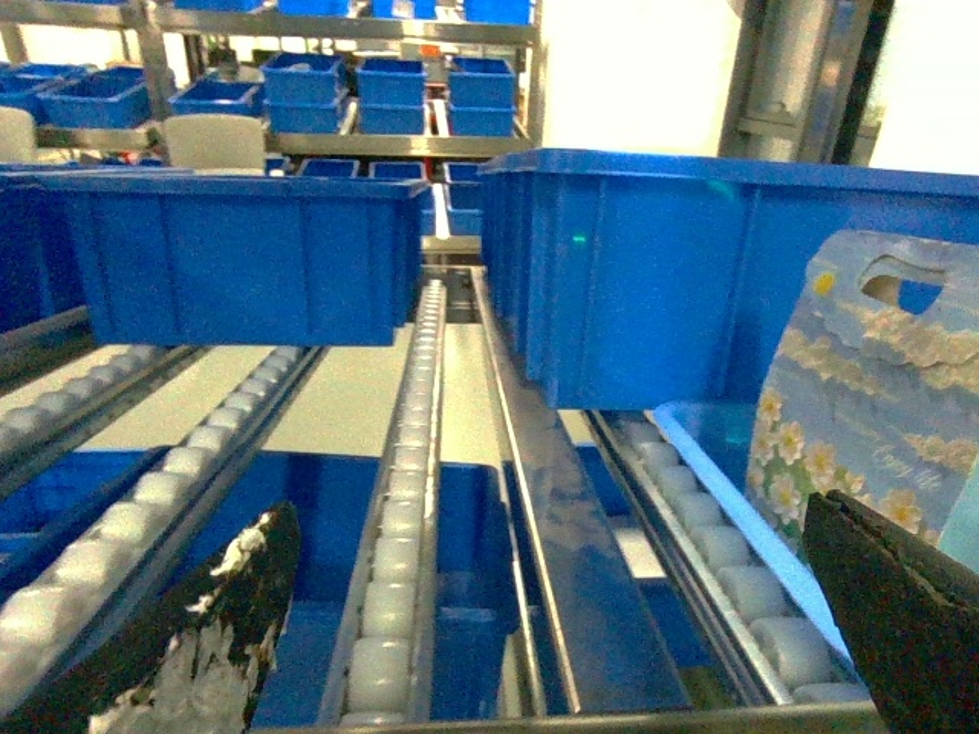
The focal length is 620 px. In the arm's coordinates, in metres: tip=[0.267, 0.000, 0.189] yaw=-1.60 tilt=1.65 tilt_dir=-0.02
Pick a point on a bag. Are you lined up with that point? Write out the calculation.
Bag: pixel (880, 415)
Going straight down, the gripper lands: below the image
Error right in the image ≈ 0.159 m
Error up in the image ≈ 0.153 m
Image right, in the arm's axes = (cos(yaw), sin(yaw)) = (cos(-1.60), sin(-1.60)) = (-0.029, -1.000)
Image up, in the arm's axes = (-sin(yaw), cos(yaw)) = (1.000, -0.029)
Move = error right × image right + error up × image up = 0.159 × (-0.029, -1.000) + 0.153 × (1.000, -0.029) = (0.148, -0.163) m
New position = tip + move = (0.267, 0.000) + (0.148, -0.163) = (0.415, -0.163) m
Length of the move = √(0.148² + (-0.163)²) = 0.220 m
Lined up (within 0.02 m)? 0.220 ≥ 0.02, so no
